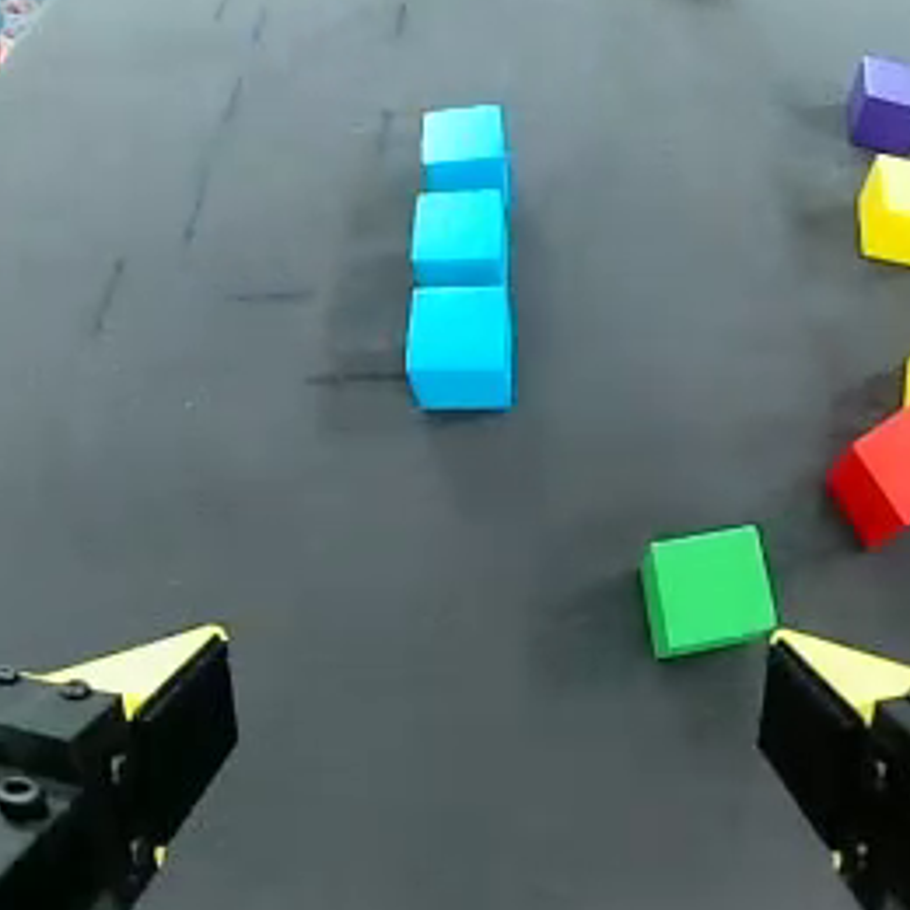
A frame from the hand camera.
[request] Which is nearer to us in this shot, the green cube @ <708, 582> or the purple cube @ <887, 92>? Use a full sentence.
[reply] Between the green cube @ <708, 582> and the purple cube @ <887, 92>, the one closer to the camera is the green cube.
[request] How wide does the blue cube @ <456, 323> measure? Use a full sentence.
[reply] To grasp the blue cube @ <456, 323>, the gripper must open about 3.2 centimeters.
[request] Depth of the blue cube @ <456, 323> from the viewer? Use a full sentence.
[reply] The picture puts the blue cube @ <456, 323> at a depth of 23.0 centimeters.
[request] Estimate the distance from the camera to the red cube @ <901, 470>. Use a full sentence.
[reply] The camera sees the red cube @ <901, 470> at a depth of 19.3 centimeters.
